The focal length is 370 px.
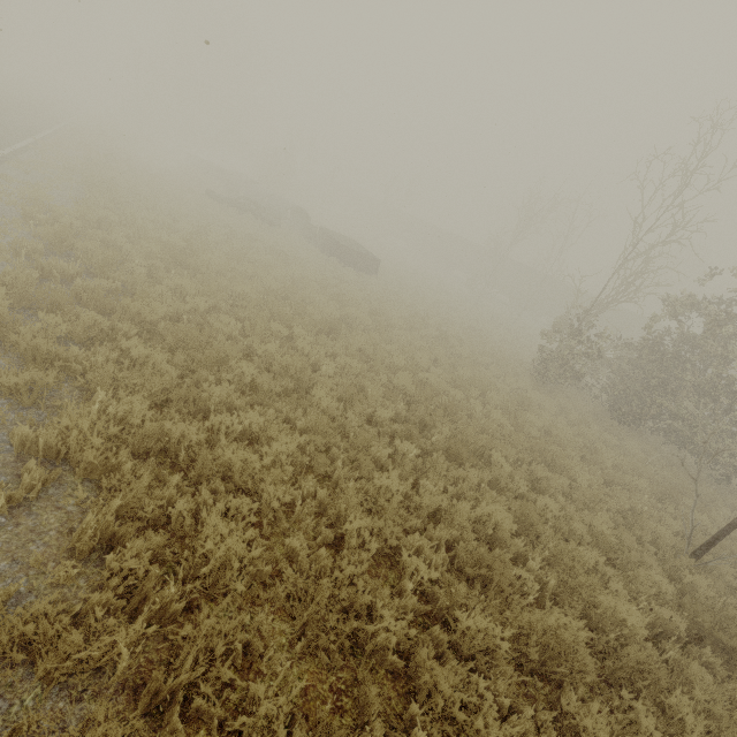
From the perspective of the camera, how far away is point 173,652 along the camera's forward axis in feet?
10.4

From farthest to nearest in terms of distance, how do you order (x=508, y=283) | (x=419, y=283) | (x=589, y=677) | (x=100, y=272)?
(x=508, y=283), (x=419, y=283), (x=100, y=272), (x=589, y=677)

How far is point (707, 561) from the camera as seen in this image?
7.52 meters

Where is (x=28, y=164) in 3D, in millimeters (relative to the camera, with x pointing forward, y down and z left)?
(13406, -7436, 12380)

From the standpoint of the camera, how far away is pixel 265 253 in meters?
15.8

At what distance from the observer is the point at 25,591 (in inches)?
119

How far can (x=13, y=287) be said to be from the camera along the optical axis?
641cm

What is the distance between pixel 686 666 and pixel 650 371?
1134cm

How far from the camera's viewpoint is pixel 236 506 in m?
4.29

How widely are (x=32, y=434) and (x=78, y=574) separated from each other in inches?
66.3

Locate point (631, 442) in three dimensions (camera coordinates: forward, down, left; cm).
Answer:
(1339, 270, -956)

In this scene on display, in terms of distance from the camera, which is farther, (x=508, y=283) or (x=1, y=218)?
(x=508, y=283)

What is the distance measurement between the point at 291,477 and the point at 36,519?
9.31 feet

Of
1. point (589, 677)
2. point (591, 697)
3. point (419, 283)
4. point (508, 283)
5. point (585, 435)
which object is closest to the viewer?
point (589, 677)

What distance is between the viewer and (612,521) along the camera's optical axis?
8.55 m

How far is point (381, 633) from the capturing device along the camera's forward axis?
12.2 feet

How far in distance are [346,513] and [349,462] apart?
1.49 m

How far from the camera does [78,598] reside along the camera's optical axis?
10.4 ft

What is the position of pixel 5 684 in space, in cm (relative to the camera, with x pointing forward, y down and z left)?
(253, 217, 250)

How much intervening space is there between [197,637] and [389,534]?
2608 mm

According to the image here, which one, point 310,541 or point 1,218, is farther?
point 1,218

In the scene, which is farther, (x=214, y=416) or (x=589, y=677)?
(x=214, y=416)

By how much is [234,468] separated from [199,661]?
7.11 ft
